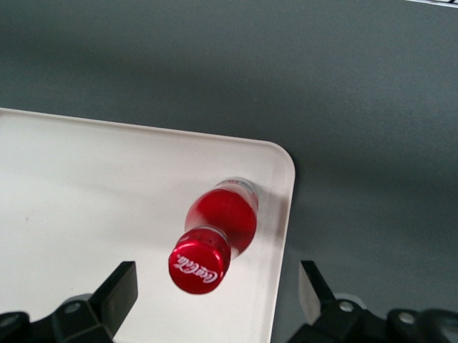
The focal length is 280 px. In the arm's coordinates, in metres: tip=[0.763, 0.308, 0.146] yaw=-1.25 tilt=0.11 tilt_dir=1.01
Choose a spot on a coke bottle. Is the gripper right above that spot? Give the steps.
Coke bottle: pixel (218, 234)
Where the gripper would land: (215, 266)
Gap right in the image ≈ 0.003 m
Gap up in the image ≈ 0.018 m
Image right, in the arm's axes = (cos(yaw), sin(yaw)) = (cos(-1.25), sin(-1.25)) = (0.315, -0.949)
Image up, in the arm's axes = (-sin(yaw), cos(yaw)) = (0.949, 0.315)
Move = gap right × image right + gap up × image up = 0.003 × (0.315, -0.949) + 0.018 × (0.949, 0.315) = (0.018, 0.003) m
New position = tip + move = (0.763, 0.308) + (0.018, 0.003) = (0.781, 0.311) m
Length of the move = √(0.018² + 0.003²) = 0.018 m
Lined up (within 0.02 m)? 0.018 < 0.02, so yes
